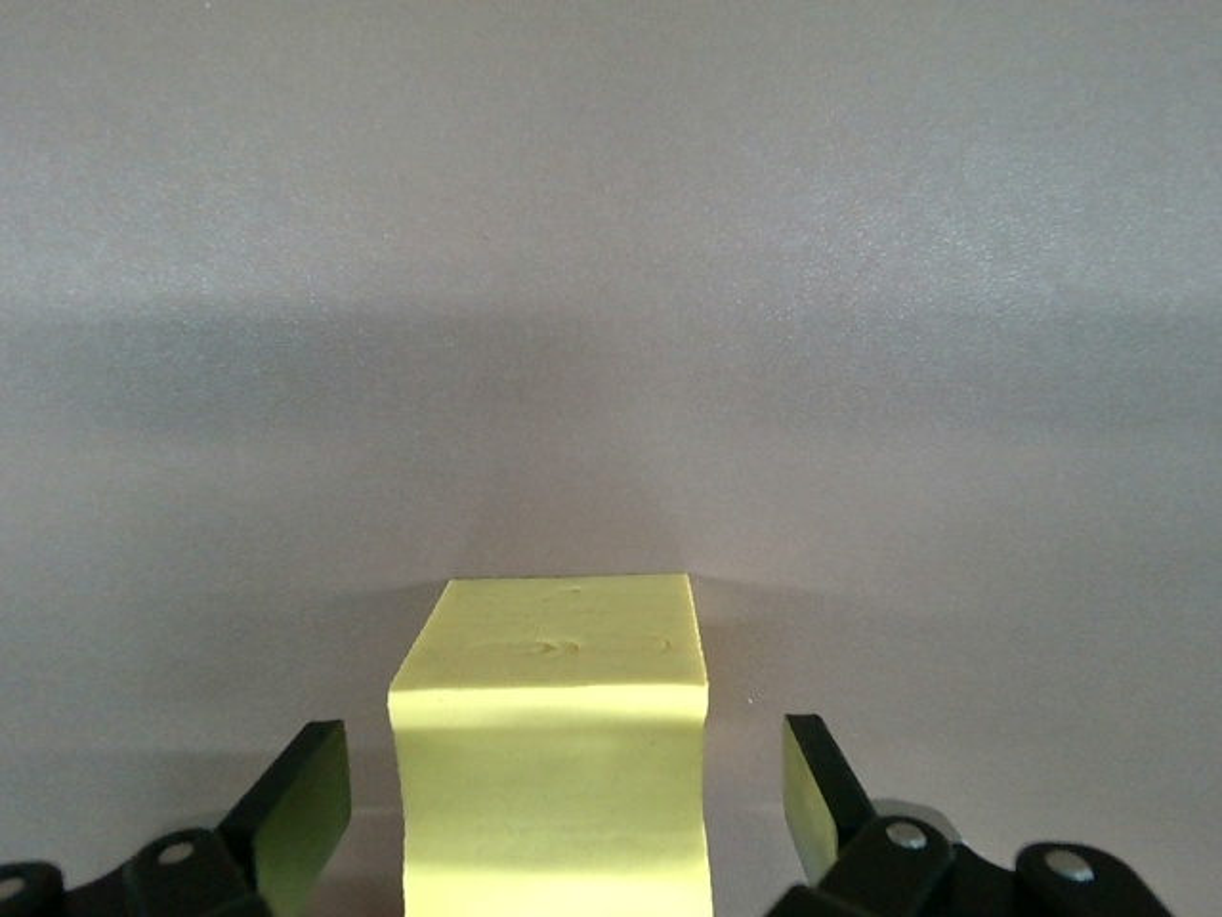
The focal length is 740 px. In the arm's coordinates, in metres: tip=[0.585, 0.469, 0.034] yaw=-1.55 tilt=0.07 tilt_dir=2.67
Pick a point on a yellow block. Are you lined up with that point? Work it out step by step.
Yellow block: pixel (548, 698)
Where the gripper would land: (567, 730)
Offset right in the image ≈ 0.000 m
Offset up in the image ≈ 0.022 m
Image right, in the arm's axes = (cos(yaw), sin(yaw)) = (cos(-1.55), sin(-1.55)) = (0.021, -1.000)
Image up, in the arm's axes = (-sin(yaw), cos(yaw)) = (1.000, 0.021)
Move = offset right · image right + offset up · image up = 0.000 · (0.021, -1.000) + 0.022 · (1.000, 0.021) = (0.022, 0.000) m
New position = tip + move = (0.585, 0.469) + (0.022, 0.000) = (0.607, 0.469) m
Length of the move = √(0.022² + 0.000²) = 0.022 m
Lined up (within 0.02 m)? 0.022 ≥ 0.02, so no
